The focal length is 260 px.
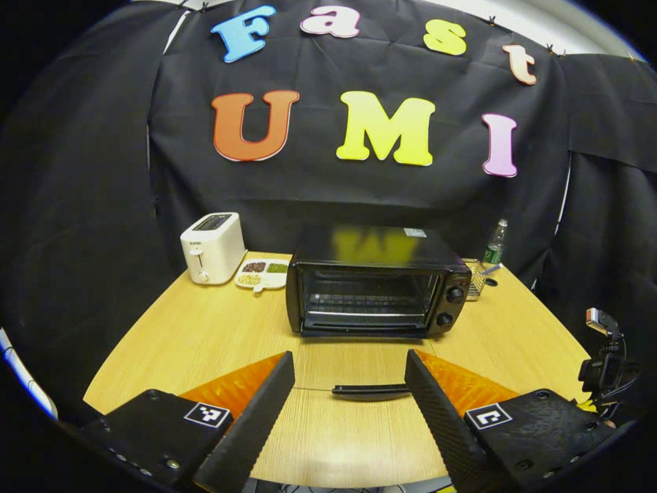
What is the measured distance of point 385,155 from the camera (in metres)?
0.763

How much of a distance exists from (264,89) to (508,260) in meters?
1.181

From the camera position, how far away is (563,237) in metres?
0.691

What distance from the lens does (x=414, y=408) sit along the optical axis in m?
0.290

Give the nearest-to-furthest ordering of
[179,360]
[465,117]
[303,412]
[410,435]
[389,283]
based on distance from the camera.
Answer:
[410,435], [303,412], [179,360], [389,283], [465,117]

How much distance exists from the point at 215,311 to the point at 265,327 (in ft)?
0.427

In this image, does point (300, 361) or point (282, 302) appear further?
point (282, 302)

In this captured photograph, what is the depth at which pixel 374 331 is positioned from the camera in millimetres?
435

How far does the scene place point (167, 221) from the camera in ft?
2.511

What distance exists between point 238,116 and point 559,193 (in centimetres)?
125.6

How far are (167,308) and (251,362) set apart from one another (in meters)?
0.269

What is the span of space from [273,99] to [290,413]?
2.965 ft

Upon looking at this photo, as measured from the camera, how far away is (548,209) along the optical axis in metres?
0.726

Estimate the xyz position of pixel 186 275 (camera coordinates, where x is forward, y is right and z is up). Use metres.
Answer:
(0.626, -0.405, -0.088)

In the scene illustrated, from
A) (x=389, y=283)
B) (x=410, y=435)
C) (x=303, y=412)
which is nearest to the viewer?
(x=410, y=435)

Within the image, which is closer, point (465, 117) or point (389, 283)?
point (389, 283)

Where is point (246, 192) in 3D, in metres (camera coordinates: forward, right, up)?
(0.789, -0.275, 0.202)

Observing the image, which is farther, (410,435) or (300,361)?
(300,361)

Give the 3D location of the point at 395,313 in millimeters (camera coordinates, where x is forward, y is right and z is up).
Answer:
(444, 123, -142)

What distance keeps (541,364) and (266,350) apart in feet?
1.784

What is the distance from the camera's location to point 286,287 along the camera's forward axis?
1.313 feet

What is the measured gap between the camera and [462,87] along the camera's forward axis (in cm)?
61.6

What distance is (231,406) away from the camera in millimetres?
80
